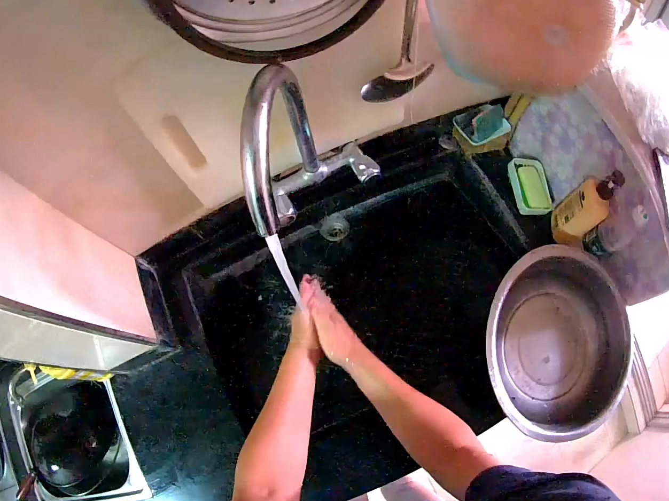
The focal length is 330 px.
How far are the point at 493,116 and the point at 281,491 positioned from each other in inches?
30.95

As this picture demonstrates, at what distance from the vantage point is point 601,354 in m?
0.441

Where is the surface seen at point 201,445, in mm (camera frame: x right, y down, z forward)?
(-256, 370, 510)

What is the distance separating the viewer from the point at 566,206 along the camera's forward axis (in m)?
0.538

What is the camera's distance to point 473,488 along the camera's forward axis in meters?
0.254

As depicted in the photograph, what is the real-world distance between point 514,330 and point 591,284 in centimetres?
18.6

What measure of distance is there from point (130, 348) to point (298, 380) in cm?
29.7

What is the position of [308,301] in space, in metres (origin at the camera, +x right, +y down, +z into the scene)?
(-0.041, 0.081, 0.511)

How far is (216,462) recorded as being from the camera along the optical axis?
49.6 cm

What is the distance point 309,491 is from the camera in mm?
447

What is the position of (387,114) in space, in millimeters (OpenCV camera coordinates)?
(89, -229, 512)

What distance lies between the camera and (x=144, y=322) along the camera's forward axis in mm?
474

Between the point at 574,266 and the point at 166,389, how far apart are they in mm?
826

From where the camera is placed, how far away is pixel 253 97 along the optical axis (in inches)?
9.78

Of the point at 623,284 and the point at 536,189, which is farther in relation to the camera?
the point at 536,189

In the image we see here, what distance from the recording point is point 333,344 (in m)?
0.477

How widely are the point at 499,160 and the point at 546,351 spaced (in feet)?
1.524

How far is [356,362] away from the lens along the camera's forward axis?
46.7 cm

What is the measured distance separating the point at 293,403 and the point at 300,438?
5.1 centimetres
